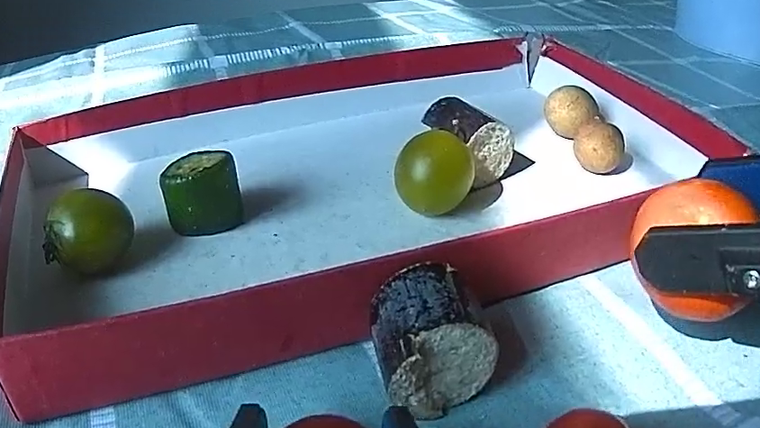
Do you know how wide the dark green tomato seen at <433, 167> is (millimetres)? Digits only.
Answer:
33
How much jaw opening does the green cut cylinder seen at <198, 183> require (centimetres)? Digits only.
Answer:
3.2
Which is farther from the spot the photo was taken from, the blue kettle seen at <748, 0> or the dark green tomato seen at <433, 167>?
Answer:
blue kettle
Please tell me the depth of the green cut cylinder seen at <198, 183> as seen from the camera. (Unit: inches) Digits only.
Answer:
10.4
